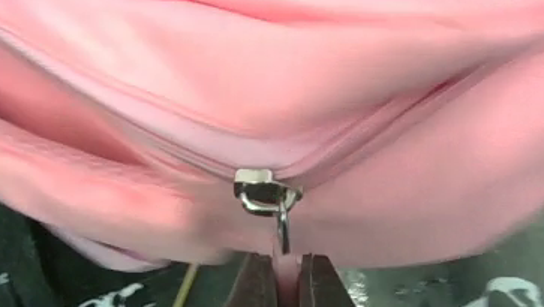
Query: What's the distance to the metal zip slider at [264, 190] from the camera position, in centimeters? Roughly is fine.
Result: From the viewpoint of this photo, the metal zip slider at [264, 190] is 13 cm away.
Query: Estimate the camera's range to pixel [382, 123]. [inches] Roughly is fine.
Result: Pixel [382, 123] lies at roughly 5 in from the camera.
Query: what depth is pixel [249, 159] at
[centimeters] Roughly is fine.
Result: Pixel [249, 159] sits 13 cm from the camera.
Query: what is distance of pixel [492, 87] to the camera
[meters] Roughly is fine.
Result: Pixel [492, 87] is at a depth of 0.13 m.
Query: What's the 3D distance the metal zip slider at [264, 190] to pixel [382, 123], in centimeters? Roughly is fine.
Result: Measured in 3D, the distance from the metal zip slider at [264, 190] to pixel [382, 123] is 3 cm.
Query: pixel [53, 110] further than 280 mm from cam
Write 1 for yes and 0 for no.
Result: 0
